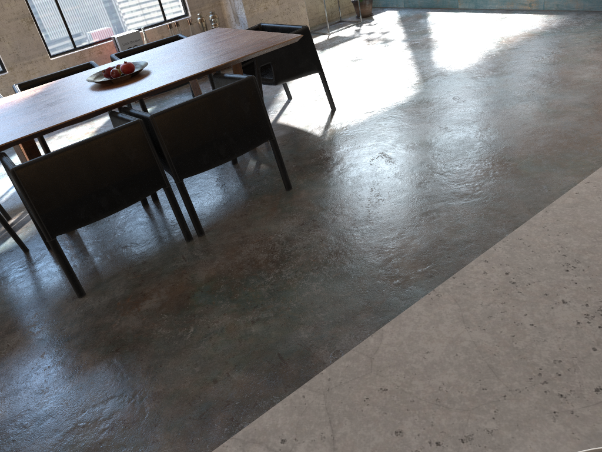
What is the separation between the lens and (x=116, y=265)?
2999 millimetres

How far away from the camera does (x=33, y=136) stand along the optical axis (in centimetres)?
291

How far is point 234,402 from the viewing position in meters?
1.98

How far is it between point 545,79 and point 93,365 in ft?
12.6

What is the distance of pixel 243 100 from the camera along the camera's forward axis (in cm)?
310

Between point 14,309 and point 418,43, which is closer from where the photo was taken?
point 14,309

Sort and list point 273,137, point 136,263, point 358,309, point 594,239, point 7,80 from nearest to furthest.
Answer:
point 594,239
point 358,309
point 136,263
point 273,137
point 7,80

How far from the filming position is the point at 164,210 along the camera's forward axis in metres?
3.48

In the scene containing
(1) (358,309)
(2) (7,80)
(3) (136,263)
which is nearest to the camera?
(1) (358,309)

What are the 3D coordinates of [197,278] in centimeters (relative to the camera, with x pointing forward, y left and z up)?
(273, 54, -27)

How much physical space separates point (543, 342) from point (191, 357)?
5.74 feet

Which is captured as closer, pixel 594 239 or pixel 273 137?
pixel 594 239

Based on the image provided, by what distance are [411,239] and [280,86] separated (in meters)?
3.25

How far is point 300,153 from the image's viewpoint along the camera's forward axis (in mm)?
3852

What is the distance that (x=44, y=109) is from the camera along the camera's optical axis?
3306 millimetres

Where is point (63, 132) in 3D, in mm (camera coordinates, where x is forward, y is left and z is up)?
(5520, 2512, 993)

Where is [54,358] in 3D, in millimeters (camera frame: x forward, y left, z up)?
(2405, 1135, -612)

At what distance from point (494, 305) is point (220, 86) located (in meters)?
2.98

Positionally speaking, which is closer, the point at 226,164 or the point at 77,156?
the point at 77,156

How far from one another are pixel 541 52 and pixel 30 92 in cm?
431

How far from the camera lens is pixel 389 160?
136 inches

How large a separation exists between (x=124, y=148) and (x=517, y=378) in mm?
2499

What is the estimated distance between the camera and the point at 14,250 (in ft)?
11.2
